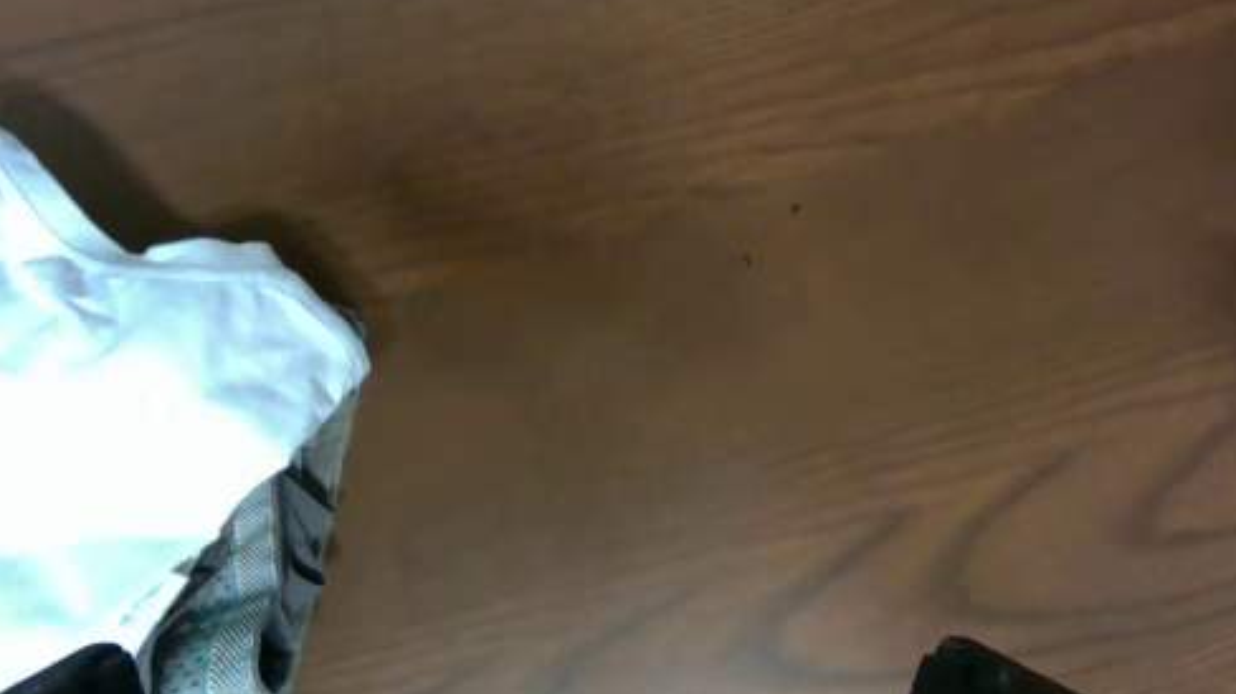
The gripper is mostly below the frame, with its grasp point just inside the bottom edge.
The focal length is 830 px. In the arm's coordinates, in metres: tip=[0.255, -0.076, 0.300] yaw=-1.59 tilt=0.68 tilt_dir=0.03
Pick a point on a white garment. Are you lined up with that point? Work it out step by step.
White garment: pixel (13, 396)
Going straight down, the gripper lands at: (554, 603)
Gap right in the picture ~ -0.205 m
Gap up in the picture ~ 0.077 m
Picture right, in the arm's axes = (cos(yaw), sin(yaw)) = (cos(-1.59), sin(-1.59)) = (-0.019, -1.000)
Picture up, in the arm's axes = (-sin(yaw), cos(yaw)) = (1.000, -0.019)
Move = gap right * picture right + gap up * picture up = -0.205 * (-0.019, -1.000) + 0.077 * (1.000, -0.019) = (0.081, 0.204) m
New position = tip + move = (0.255, -0.076) + (0.081, 0.204) = (0.336, 0.128) m
Distance to move = sqrt(0.081**2 + 0.204**2) = 0.219 m
Lined up (within 0.02 m)? 0.219 >= 0.02, so no
